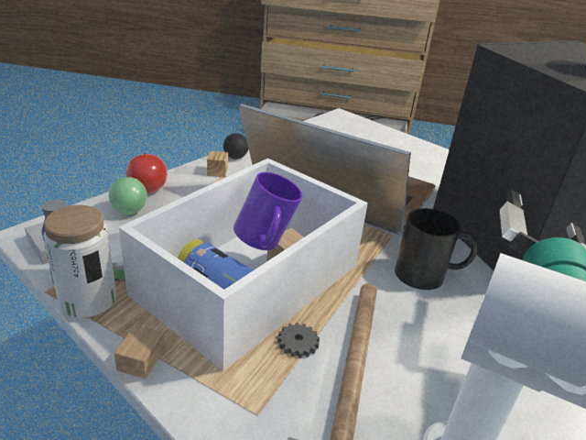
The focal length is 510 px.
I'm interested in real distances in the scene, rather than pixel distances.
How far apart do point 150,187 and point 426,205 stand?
0.534 meters

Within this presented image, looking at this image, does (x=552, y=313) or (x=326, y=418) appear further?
(x=326, y=418)

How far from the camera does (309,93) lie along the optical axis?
8.757 ft

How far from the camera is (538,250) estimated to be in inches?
23.09

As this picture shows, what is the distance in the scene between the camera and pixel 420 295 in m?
0.796

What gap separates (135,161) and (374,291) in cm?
50.1

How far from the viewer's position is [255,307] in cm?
63.6

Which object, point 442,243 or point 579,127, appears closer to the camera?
point 579,127

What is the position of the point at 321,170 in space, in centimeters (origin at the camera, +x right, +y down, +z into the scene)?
(5.0, -8.6, 90.8)

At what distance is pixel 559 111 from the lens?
704 millimetres

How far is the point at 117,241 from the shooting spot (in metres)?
0.785

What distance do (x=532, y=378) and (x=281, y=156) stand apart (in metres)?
0.606

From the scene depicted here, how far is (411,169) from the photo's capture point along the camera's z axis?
1.155 meters

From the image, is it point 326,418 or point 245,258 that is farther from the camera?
point 245,258

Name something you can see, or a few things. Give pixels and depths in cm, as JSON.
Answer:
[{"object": "gear", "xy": [296, 346], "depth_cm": 67.3}, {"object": "laptop", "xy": [340, 164], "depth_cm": 87.0}, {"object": "mug", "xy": [267, 211], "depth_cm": 71.9}, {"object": "ball", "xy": [235, 146], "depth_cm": 109.2}]

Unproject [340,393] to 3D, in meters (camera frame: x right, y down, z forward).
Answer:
(0.055, 0.203, 0.605)

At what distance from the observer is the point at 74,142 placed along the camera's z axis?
251.6cm

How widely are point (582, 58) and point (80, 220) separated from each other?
2.527 feet
